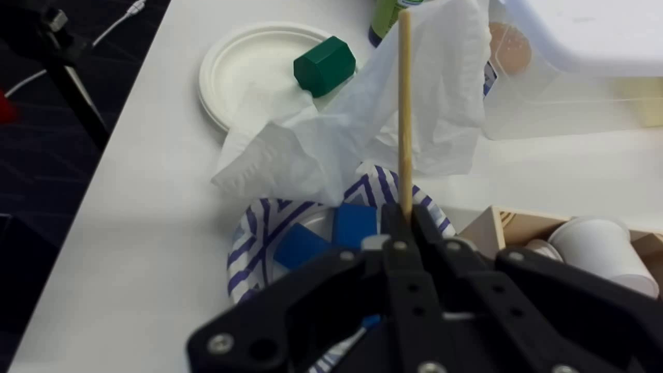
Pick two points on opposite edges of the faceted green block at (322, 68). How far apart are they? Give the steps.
Actual size ≈ 5.5 cm
Edge pixels: (299, 84), (351, 50)
Apparent size = sqrt((351 - 299)^2 + (84 - 50)^2) = 62 px
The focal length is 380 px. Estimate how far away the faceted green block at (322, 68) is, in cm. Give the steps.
Depth = focal length * actual size / apparent size = 380 * 5.5 / 62 = 33.7 cm
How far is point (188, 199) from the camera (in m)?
0.28
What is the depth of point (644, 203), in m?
0.36
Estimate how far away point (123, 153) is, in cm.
28.7
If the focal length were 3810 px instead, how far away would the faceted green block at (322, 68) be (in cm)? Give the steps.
Depth = focal length * actual size / apparent size = 3810 * 5.5 / 62 = 338.0 cm
